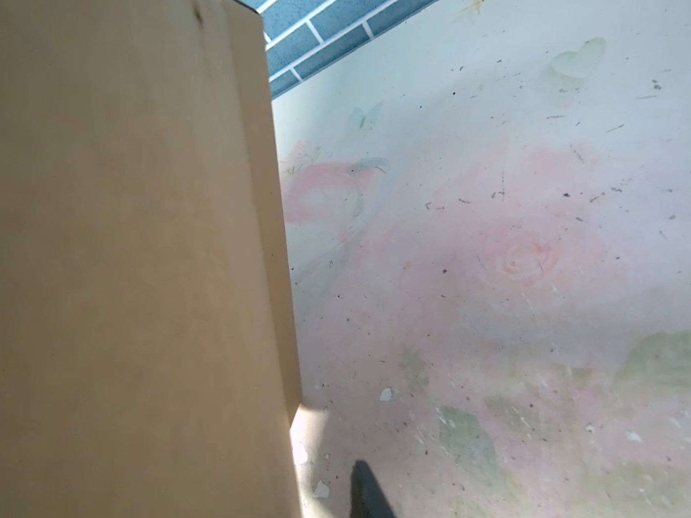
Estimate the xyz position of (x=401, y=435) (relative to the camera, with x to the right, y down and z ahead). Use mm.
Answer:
(42, 128, 258)

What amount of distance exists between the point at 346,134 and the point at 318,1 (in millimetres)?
174

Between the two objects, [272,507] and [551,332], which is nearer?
[272,507]

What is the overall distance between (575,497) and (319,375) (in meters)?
0.20

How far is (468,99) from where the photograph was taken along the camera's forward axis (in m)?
0.34

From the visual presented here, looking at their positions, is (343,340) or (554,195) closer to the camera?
(554,195)

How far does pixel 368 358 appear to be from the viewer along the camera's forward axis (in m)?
0.30

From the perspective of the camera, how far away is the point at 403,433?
25.8cm

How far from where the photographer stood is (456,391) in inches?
9.86

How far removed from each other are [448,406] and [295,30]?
0.48m

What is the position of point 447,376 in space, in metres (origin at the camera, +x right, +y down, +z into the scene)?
(0.075, 0.084, 0.258)

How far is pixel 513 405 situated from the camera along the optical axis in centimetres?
23.1

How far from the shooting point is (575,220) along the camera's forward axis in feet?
0.84

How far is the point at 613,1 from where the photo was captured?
12.04 inches

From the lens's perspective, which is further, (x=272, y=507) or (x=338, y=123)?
(x=338, y=123)

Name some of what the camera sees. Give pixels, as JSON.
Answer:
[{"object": "cardboard", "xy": [56, 283]}]

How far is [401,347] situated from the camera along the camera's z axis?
284mm

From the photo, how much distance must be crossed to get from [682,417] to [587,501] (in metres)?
0.06
